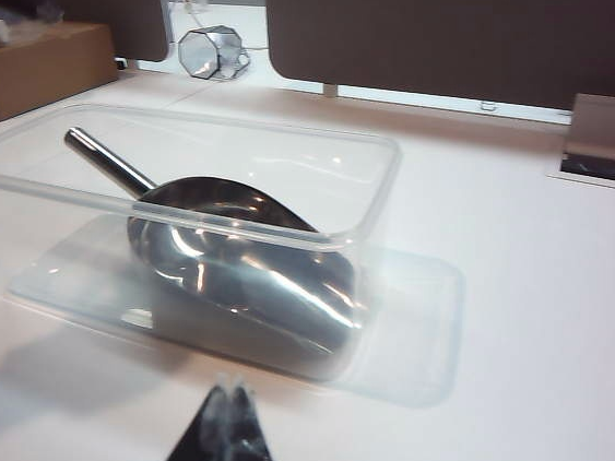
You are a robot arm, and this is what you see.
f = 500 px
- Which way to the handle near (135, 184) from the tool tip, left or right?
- I'd say left.
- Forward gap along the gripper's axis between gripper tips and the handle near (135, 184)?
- Roughly 0.263 m.
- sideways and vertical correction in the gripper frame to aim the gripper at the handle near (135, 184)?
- Move the gripper 0.099 m to the left and 0.100 m down.
